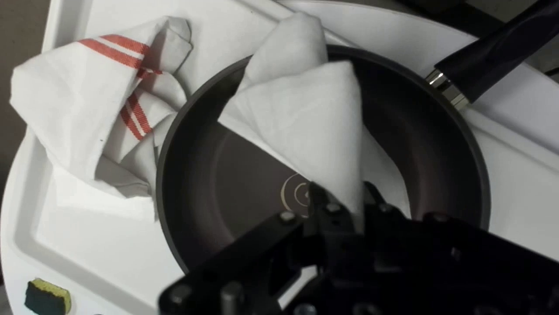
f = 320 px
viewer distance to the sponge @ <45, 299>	480 millimeters
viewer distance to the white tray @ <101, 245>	439 millimeters
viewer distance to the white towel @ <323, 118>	156 millimeters
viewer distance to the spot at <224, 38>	324 millimeters
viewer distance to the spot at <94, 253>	445 millimeters
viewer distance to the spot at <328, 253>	99 millimeters
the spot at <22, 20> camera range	1151 millimeters
